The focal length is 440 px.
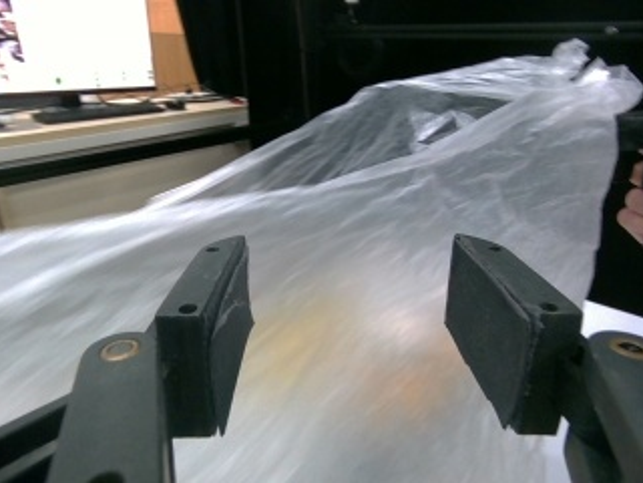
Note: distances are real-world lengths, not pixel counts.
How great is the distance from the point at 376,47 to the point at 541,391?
1680 mm

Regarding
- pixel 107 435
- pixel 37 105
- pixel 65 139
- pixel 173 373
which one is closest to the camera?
pixel 107 435

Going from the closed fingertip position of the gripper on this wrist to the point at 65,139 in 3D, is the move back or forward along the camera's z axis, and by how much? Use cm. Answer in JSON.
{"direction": "forward", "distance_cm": 117.1}

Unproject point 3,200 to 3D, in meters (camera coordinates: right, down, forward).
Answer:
(-0.956, -0.124, 1.269)

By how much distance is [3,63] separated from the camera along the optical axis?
56.20 inches

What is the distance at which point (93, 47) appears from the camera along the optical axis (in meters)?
1.580

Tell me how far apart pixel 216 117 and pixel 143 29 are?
0.428 meters

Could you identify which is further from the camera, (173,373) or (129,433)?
(173,373)

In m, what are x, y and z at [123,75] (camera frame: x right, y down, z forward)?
(-0.783, -0.656, 1.692)

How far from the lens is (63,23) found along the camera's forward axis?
148.9 centimetres

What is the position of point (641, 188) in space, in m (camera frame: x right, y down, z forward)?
(0.232, -0.039, 0.321)

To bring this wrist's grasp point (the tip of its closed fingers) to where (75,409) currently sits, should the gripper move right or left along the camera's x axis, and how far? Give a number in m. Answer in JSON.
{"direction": "left", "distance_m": 0.036}

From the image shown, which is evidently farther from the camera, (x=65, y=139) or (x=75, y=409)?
(x=65, y=139)

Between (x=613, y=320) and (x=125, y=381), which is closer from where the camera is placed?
(x=125, y=381)

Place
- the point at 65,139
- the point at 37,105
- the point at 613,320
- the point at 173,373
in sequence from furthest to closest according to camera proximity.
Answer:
the point at 37,105, the point at 65,139, the point at 613,320, the point at 173,373

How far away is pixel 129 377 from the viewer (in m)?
0.059

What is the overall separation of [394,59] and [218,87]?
42.44 inches

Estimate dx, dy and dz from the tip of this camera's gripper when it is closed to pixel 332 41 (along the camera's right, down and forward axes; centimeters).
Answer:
(3.5, -75.9, 152.4)

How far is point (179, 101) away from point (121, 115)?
0.325 metres

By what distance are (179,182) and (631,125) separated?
5.353ft

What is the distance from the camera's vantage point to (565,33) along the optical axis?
48.89 inches

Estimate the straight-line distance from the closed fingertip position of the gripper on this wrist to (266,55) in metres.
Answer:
1.450

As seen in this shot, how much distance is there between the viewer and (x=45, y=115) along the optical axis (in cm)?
144.6

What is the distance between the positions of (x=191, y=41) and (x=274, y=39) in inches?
37.70

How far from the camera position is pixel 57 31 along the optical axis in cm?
148.8

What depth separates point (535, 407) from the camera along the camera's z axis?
0.079 meters

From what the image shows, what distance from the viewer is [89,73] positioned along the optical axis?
1.612 meters
